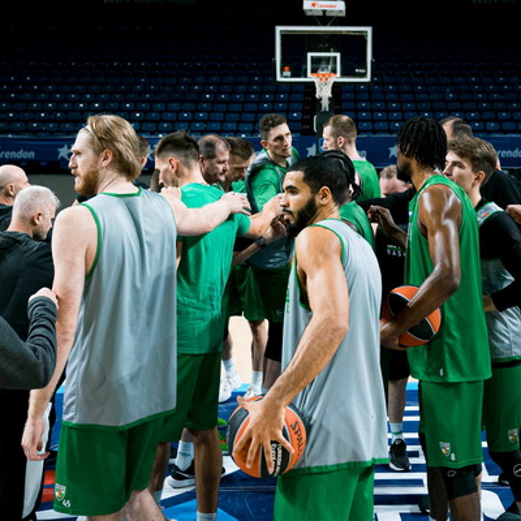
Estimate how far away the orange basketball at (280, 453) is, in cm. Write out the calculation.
Opposite edges: (226, 440), (306, 440)
Physical size: about 23.9 cm
Apparent size = 306 - 226 = 80 px
Focal length: about 780 px
Depth = focal length * physical size / apparent size = 780 * 23.9 / 80 = 233.0 cm
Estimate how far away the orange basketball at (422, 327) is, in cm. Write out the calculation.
Opposite edges: (412, 285), (412, 347)
Physical size: about 23.4 cm
Apparent size = 347 - 285 = 62 px
Depth = focal length * physical size / apparent size = 780 * 23.4 / 62 = 294.4 cm
